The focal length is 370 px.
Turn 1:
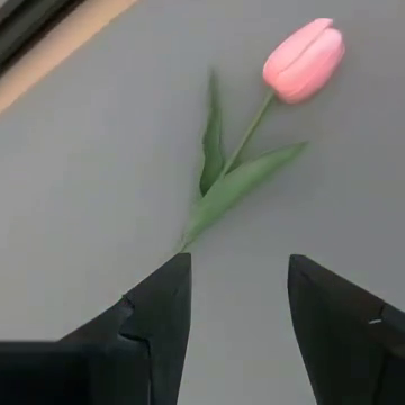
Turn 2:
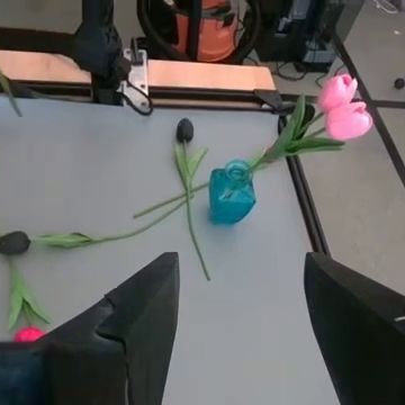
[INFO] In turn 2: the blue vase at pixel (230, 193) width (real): 2.8 inches
